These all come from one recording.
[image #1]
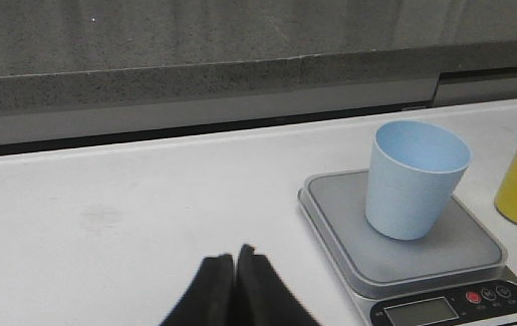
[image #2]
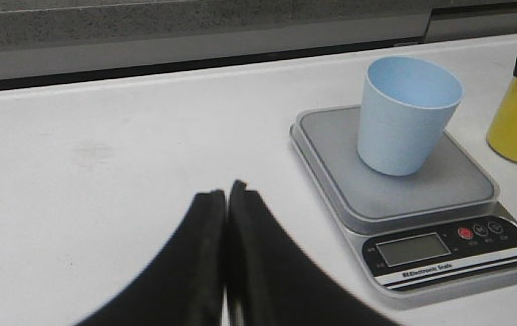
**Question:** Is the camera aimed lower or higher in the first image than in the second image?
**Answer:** Higher.

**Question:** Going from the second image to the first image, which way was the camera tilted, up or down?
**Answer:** Up.

